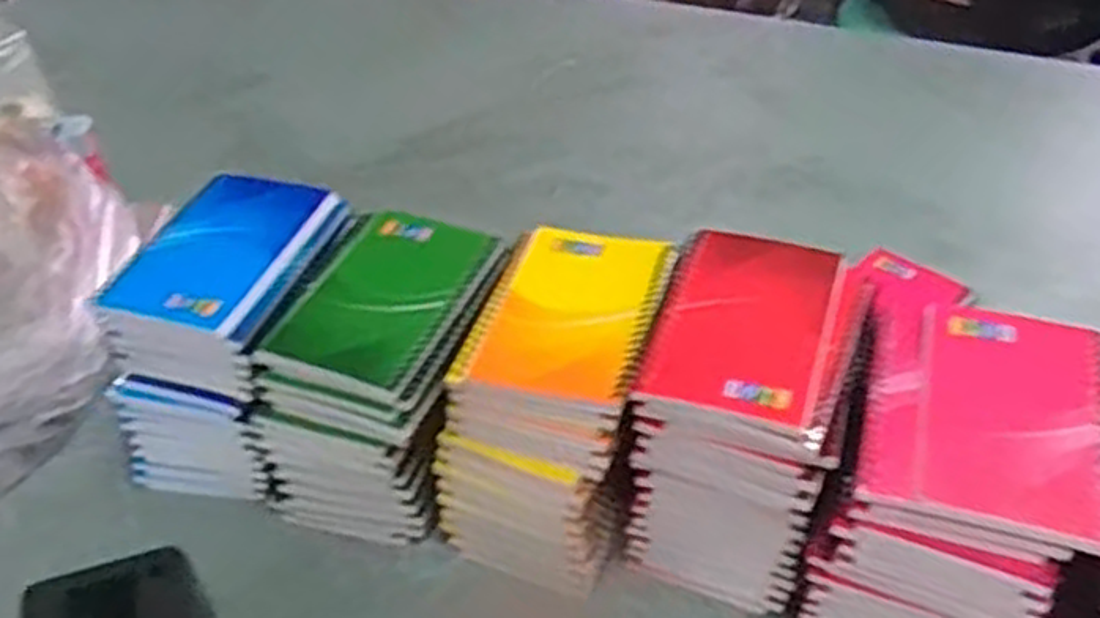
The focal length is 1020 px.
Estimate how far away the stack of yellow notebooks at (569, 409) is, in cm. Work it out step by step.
Edges: (585, 232), (505, 572)
True span: about 19.8 cm
Span in the image = sqrt((585 - 505)^2 + (572 - 232)^2) = 349 px
Distance from the camera = focal length * true span / span in the image = 1020 * 19.8 / 349 = 57.9 cm
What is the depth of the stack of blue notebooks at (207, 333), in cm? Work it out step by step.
Edges: (246, 175), (149, 488)
True span: about 20.0 cm
Span in the image = sqrt((246 - 149)^2 + (488 - 175)^2) = 328 px
Distance from the camera = focal length * true span / span in the image = 1020 * 20.0 / 328 = 62.2 cm
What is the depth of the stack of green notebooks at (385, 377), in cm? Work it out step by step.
Edges: (405, 212), (318, 530)
True span: about 19.4 cm
Span in the image = sqrt((405 - 318)^2 + (530 - 212)^2) = 330 px
Distance from the camera = focal length * true span / span in the image = 1020 * 19.4 / 330 = 60.0 cm
